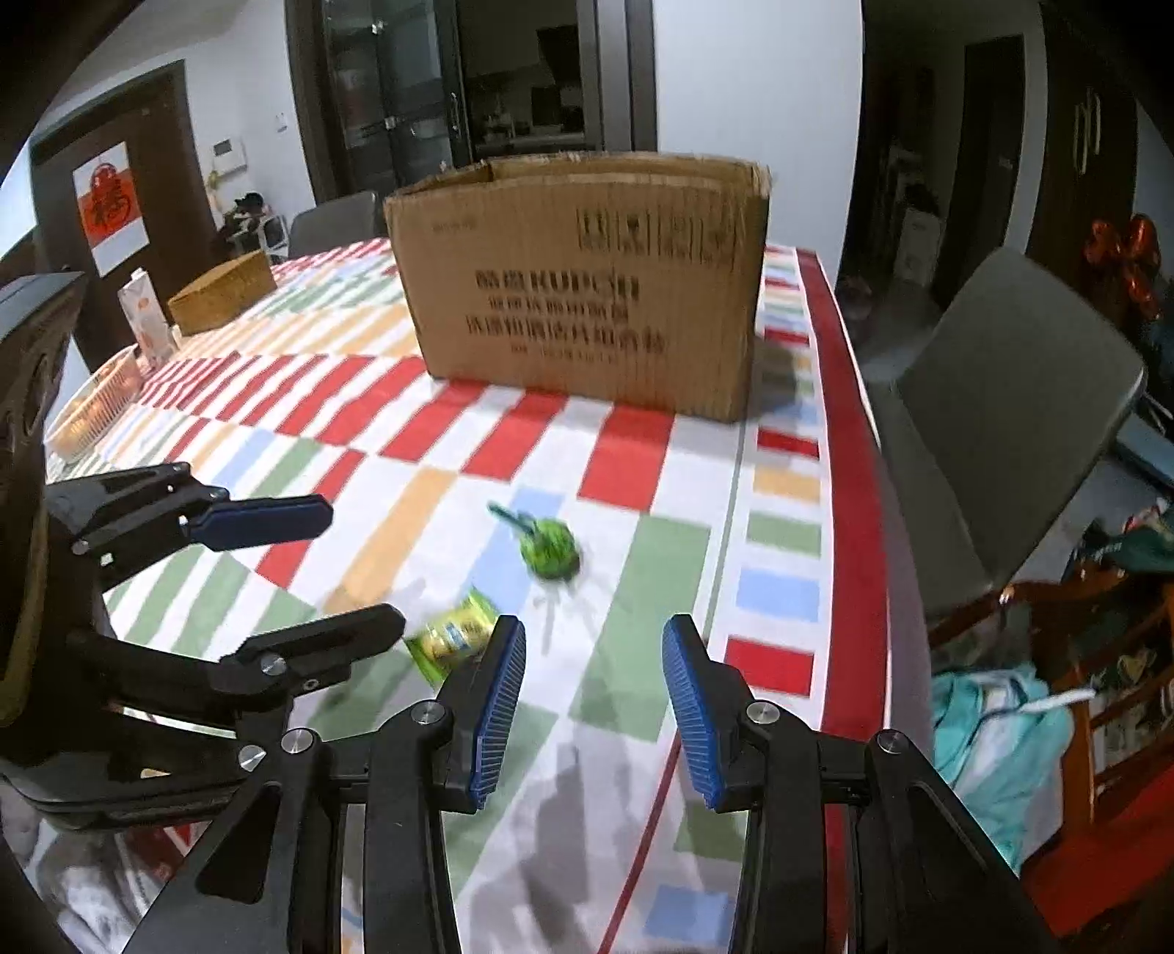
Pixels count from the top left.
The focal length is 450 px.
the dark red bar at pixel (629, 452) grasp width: 4.2 cm
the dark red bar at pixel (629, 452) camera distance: 26.4 cm
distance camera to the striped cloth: 22.3 cm
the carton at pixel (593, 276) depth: 22.4 cm
